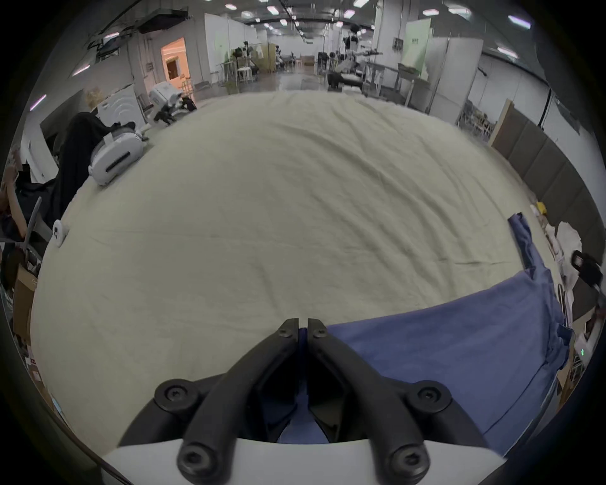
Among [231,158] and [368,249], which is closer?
[368,249]

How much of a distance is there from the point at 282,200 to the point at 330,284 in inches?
4.17

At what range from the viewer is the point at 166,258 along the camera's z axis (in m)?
0.151

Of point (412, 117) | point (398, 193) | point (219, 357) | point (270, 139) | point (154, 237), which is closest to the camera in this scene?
point (219, 357)

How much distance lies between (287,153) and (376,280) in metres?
0.218

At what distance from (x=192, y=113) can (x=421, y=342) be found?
0.817m

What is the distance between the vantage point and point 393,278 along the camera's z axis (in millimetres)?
149

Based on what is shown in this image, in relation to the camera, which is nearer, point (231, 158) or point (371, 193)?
point (371, 193)

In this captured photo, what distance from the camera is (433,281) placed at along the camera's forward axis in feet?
0.483

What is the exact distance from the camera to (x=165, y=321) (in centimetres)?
11.7

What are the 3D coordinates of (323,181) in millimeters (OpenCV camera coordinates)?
(25, -78, 216)

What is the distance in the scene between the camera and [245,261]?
0.503ft

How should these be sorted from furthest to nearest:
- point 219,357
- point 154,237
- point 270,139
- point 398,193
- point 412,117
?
point 412,117 > point 270,139 > point 398,193 > point 154,237 > point 219,357

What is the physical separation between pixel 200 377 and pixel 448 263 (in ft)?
0.866

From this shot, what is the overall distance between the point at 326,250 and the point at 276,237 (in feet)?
0.159

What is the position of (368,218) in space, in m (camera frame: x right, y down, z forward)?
(0.070, -0.027, 0.186)

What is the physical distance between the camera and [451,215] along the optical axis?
200 millimetres

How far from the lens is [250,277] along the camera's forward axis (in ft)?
0.478

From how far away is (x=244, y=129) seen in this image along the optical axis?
1.020ft

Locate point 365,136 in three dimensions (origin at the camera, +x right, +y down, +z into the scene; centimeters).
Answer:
(12.6, -21.5, 30.7)

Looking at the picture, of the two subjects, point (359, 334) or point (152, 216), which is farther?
point (152, 216)

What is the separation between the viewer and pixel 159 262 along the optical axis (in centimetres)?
14.7

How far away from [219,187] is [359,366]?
23.1 cm
